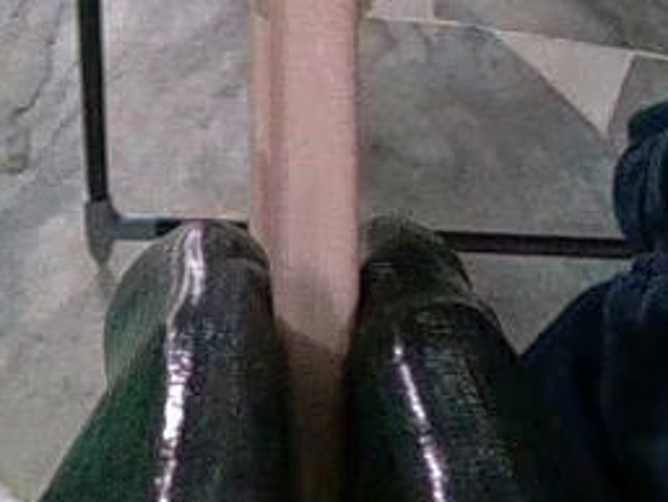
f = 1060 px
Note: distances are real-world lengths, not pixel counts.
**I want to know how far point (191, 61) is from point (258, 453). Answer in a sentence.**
I'd say 36.8 inches.

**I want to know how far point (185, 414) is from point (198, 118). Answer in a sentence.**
I'd say 35.3 inches.

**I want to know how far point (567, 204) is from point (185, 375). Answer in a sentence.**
I'd say 35.8 inches.

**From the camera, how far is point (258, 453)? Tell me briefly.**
Approximately 2.5 inches.

